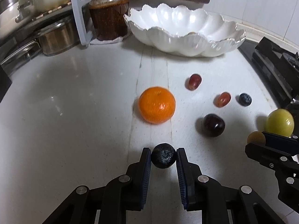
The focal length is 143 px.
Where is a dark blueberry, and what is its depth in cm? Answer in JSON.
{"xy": [163, 155], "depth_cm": 11.2}
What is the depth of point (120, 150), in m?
0.155
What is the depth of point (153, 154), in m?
0.117
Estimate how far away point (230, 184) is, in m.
0.134
